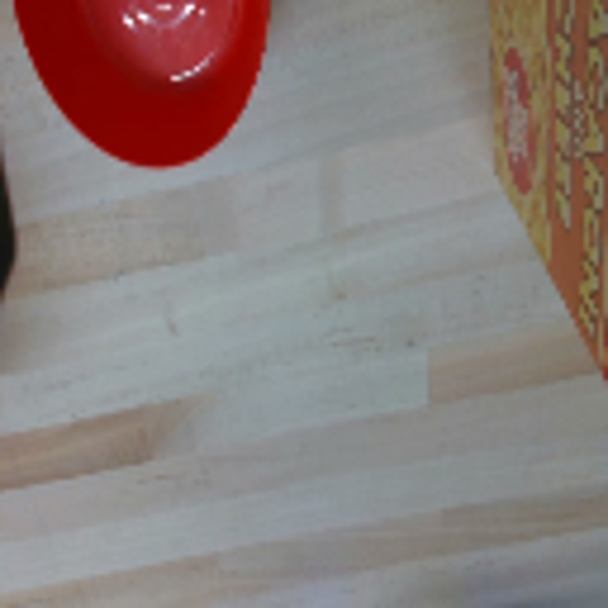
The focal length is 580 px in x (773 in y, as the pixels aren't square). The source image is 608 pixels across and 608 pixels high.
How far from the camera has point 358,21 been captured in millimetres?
306

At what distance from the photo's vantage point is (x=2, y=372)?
380 mm

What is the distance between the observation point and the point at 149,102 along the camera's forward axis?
30.9cm

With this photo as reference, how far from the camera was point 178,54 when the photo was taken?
12.28 inches

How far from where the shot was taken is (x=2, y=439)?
39.8 centimetres
